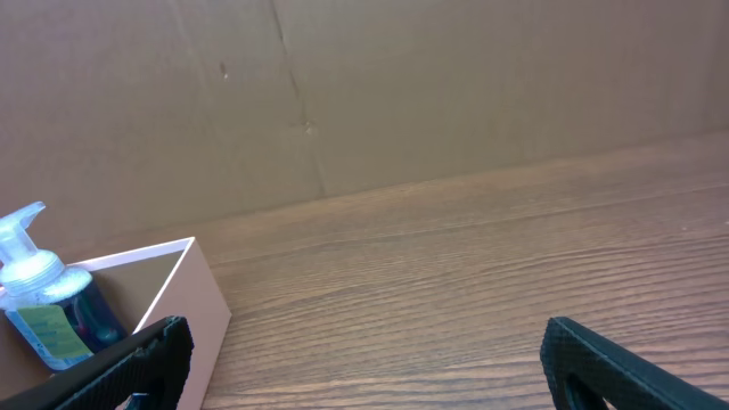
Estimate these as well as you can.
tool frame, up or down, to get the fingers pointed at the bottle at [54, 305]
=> down
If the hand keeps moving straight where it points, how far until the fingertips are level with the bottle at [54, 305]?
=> 185 millimetres
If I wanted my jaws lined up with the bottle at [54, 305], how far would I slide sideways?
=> left 275 millimetres
